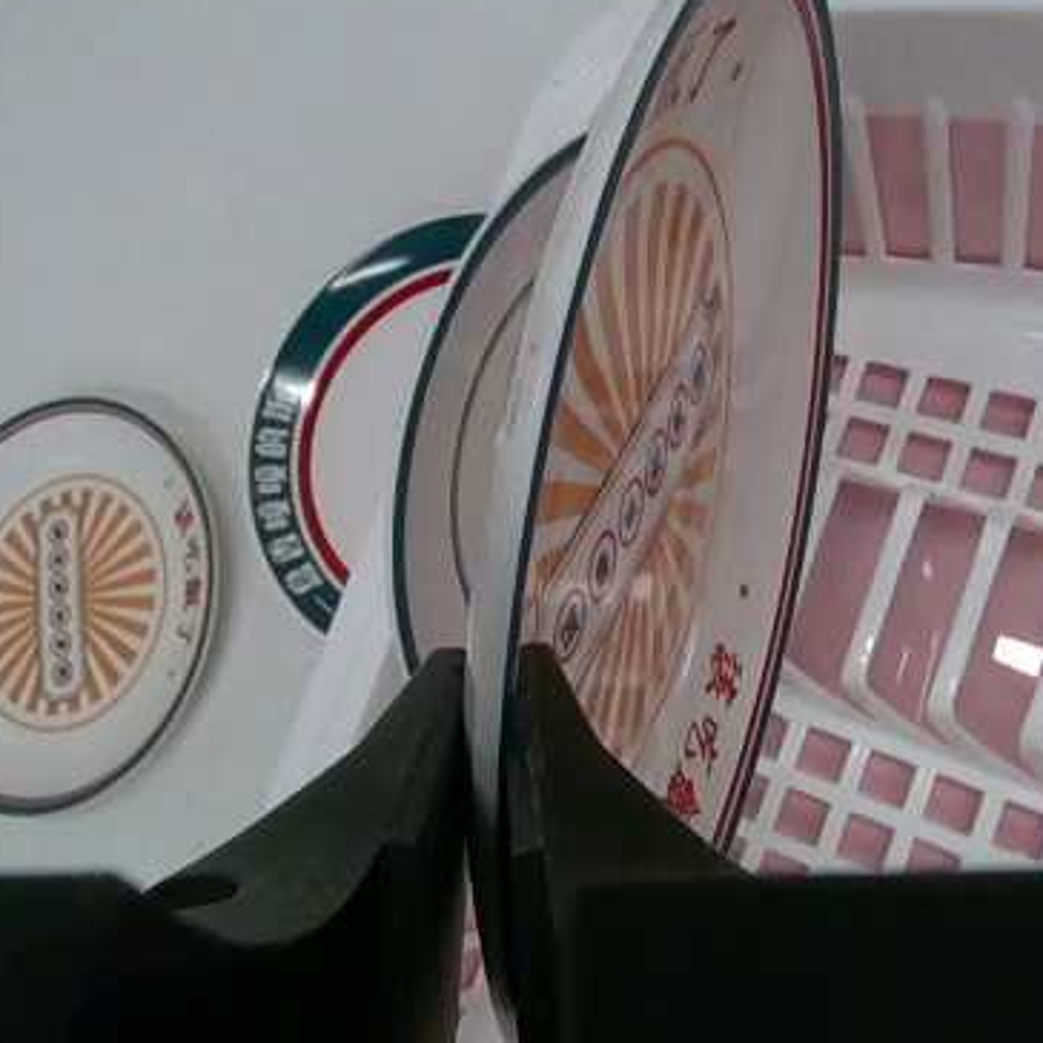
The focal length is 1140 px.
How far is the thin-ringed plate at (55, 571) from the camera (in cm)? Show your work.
True size ~ 17.8 cm
Opposite edges: (53, 402), (53, 809)
Apparent size = 809 - 402 = 407 px
Depth = focal length * true size / apparent size = 1140 * 17.8 / 407 = 49.9 cm
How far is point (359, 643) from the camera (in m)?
0.264
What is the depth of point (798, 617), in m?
0.356
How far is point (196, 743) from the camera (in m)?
0.452
